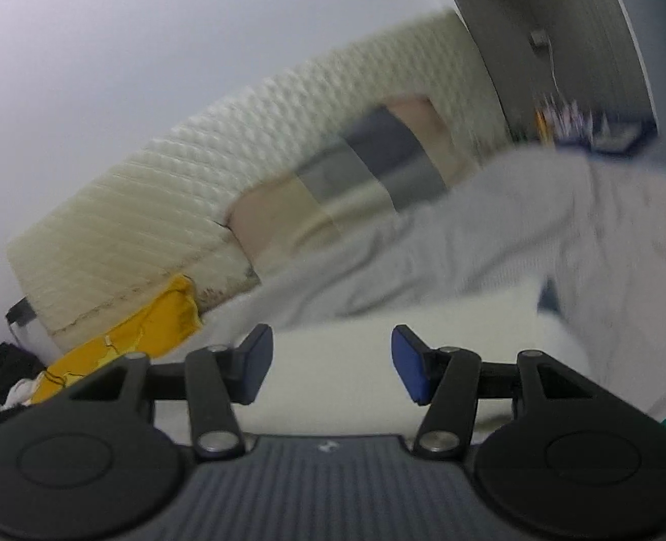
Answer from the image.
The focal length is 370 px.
**Question:** Depth of the surface at (88,364) from the viewer, in mm?
**Answer:** 864

**Question:** Check if the surface at (621,326) is closer to camera than the surface at (495,72).
**Answer:** yes

**Question:** Camera-to-surface at (304,238) range, in mm?
**Answer:** 899

**Question:** So how far away from us is the surface at (276,237) in this picture, in mm?
**Answer:** 918

